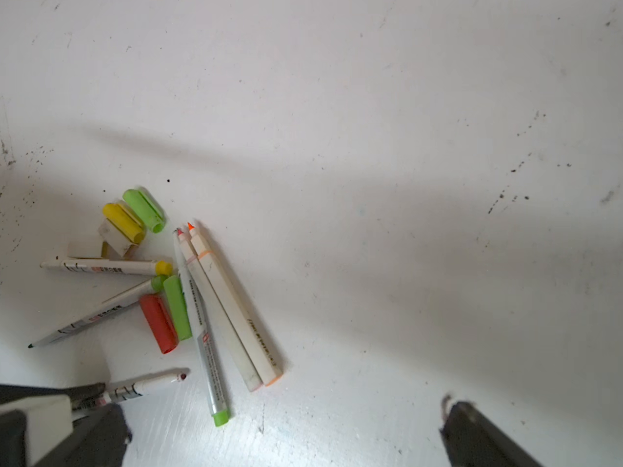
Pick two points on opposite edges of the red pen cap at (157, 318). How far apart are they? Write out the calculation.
Actual size ≈ 4.2 cm
Opposite edges: (147, 295), (172, 349)
Apparent size = sqrt((172 - 147)^2 + (349 - 295)^2) = 60 px
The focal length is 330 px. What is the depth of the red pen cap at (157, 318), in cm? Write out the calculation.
Depth = focal length * actual size / apparent size = 330 * 4.2 / 60 = 23.1 cm
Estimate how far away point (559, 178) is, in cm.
18.4
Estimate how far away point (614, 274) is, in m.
0.17
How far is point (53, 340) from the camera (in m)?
0.27
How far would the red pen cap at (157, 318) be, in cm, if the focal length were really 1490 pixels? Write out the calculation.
Depth = focal length * actual size / apparent size = 1490 * 4.2 / 60 = 104.3 cm
